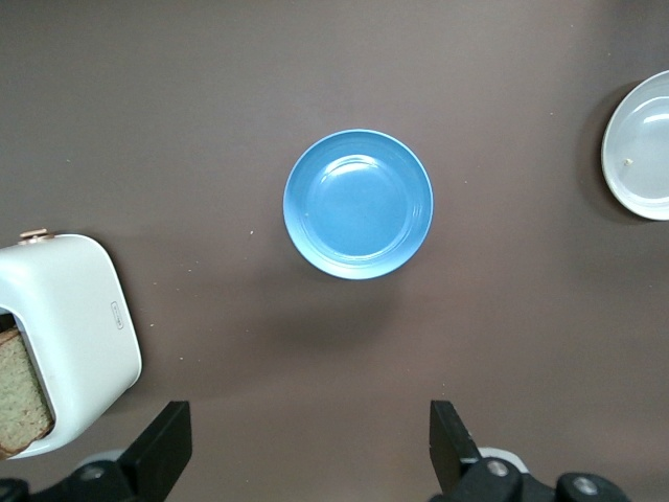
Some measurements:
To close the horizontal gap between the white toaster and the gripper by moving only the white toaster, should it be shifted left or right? right
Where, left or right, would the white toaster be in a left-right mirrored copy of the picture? right
